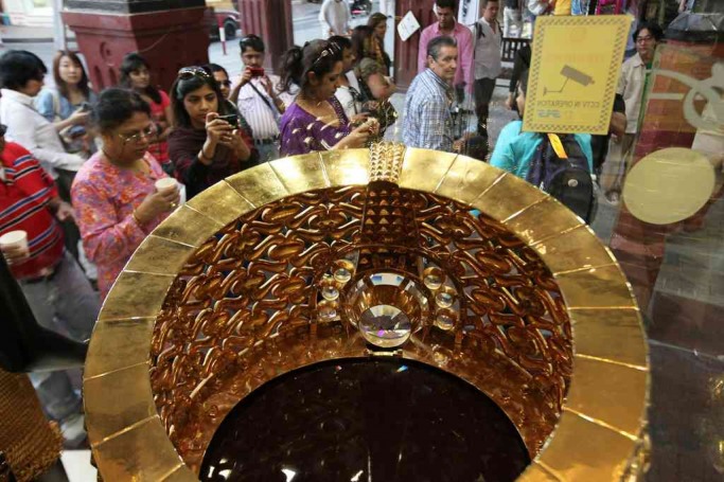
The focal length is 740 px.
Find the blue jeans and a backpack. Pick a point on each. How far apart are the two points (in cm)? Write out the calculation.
Blue jeans: pixel (63, 318), depth ≈ 351.0 cm
Backpack: pixel (564, 174), depth ≈ 325.8 cm
Difference in the image plane ≈ 240.6 cm
Depth difference = 351.0 - 325.8 = 25.2 cm
Distance = √(difference in the image plane² + depth difference²) = √(240.6² + 25.2²) = 241.9 cm
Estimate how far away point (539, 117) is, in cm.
299.4
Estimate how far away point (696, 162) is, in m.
3.30
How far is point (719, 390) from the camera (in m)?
3.56
